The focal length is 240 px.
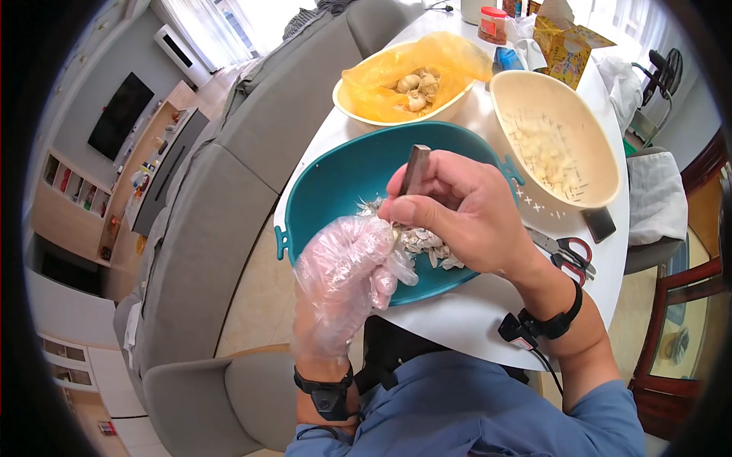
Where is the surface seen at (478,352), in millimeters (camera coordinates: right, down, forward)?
(153, 188, 310)

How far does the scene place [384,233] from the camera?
0.188 metres

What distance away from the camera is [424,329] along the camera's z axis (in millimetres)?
338

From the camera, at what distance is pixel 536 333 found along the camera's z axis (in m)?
0.226

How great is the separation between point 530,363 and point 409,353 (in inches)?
11.84

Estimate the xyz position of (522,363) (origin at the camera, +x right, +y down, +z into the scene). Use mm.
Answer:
(228, 211, 283)

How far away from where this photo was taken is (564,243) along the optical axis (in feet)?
1.045

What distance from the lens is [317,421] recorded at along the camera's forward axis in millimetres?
253

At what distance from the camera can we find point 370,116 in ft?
1.203

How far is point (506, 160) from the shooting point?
0.926ft

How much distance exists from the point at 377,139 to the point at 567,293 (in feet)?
1.087

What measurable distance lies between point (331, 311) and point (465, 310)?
232 mm

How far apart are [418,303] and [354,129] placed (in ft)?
1.263

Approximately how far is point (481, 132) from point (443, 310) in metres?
0.356

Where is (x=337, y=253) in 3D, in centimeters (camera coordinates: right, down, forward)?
(-3.6, 1.8, 19.8)

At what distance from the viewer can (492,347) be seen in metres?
0.306

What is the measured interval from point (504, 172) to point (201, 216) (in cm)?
117.0

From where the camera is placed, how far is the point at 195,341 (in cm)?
96.8
